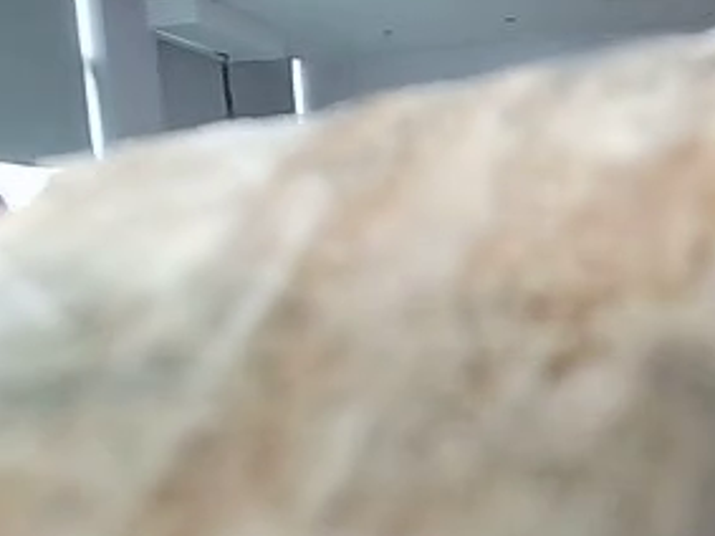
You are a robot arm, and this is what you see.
The spot at (140, 377) is at a depth of 5.5 centimeters.
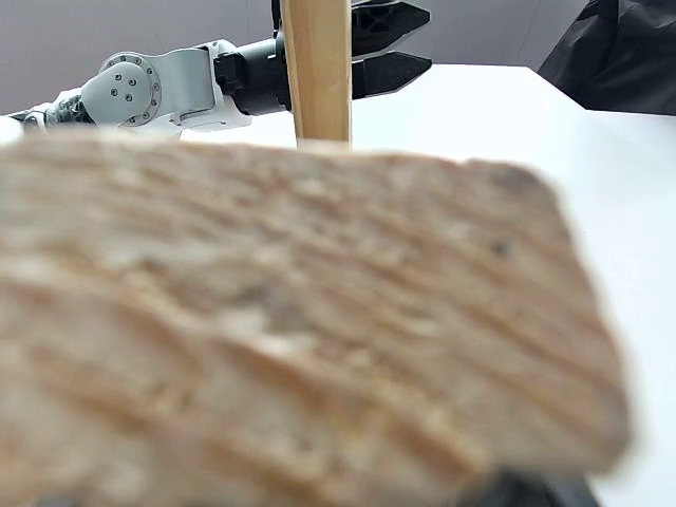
The spot at (160, 59) is at a depth of 25.1 centimeters.
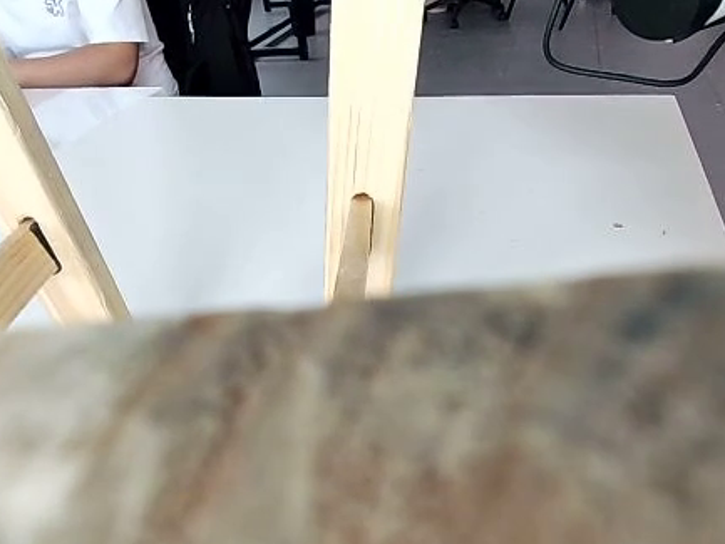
The spot at (265, 514) is at a depth of 3.6 centimeters.
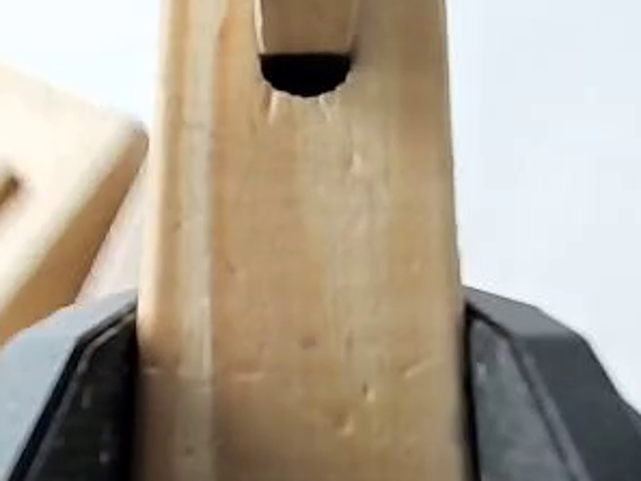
The spot at (193, 318) is at a depth of 8.0 centimeters.
